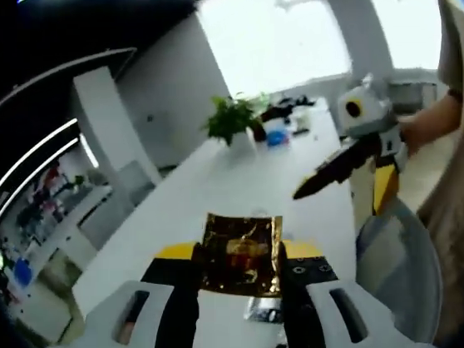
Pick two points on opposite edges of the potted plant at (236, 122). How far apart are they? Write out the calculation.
True size ≈ 24.7 cm
Opposite edges: (211, 116), (250, 126)
Apparent size = sqrt((250 - 211)^2 + (126 - 116)^2) = 40 px
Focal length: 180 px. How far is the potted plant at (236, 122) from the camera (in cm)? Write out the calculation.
Depth = focal length * true size / apparent size = 180 * 24.7 / 40 = 111.2 cm
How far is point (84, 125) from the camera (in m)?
1.912
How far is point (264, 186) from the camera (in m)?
0.715
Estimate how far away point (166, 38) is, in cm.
210.4
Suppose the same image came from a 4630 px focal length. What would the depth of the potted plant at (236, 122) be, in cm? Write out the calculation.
Depth = focal length * true size / apparent size = 4630 * 24.7 / 40 = 2859.0 cm
